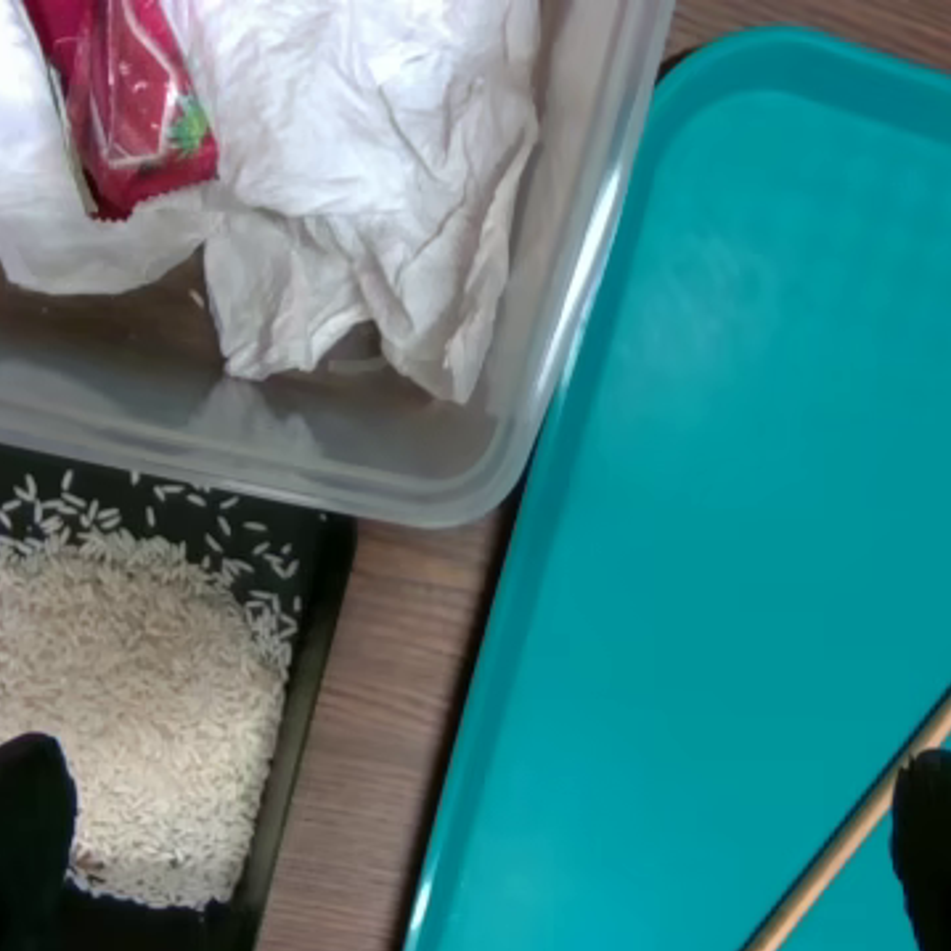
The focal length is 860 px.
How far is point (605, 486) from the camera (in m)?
0.285
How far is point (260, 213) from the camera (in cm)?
24.2
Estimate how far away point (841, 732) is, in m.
0.313
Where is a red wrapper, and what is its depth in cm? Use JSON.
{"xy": [141, 133], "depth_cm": 21.8}
